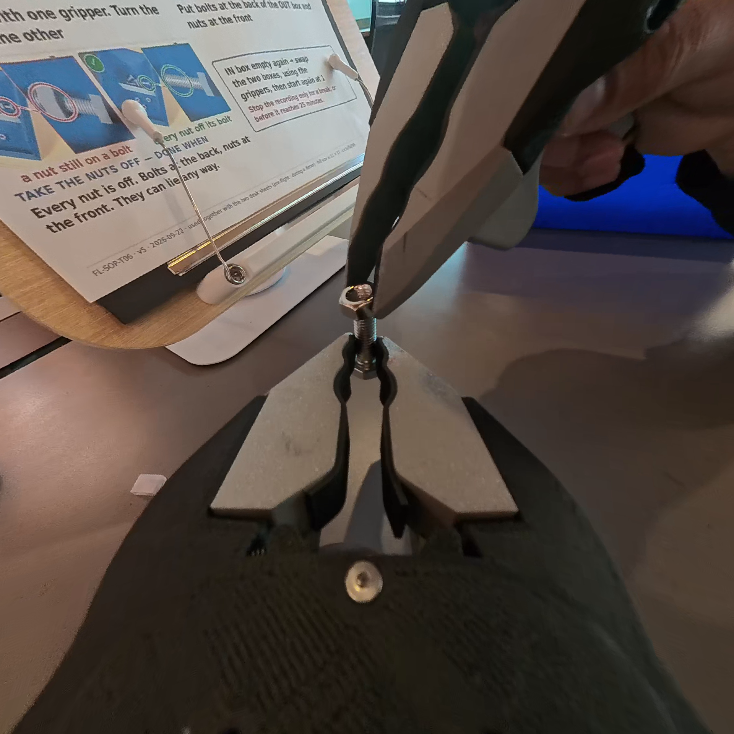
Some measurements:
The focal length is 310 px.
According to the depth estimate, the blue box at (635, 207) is 302 mm from the camera.
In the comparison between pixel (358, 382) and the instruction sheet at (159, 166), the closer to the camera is the instruction sheet at (159, 166).
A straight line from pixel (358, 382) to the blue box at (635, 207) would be 325 mm long.
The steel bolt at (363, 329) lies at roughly 127 mm from the camera.
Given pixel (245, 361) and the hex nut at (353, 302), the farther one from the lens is pixel (245, 361).
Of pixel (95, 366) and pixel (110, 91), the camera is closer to pixel (110, 91).
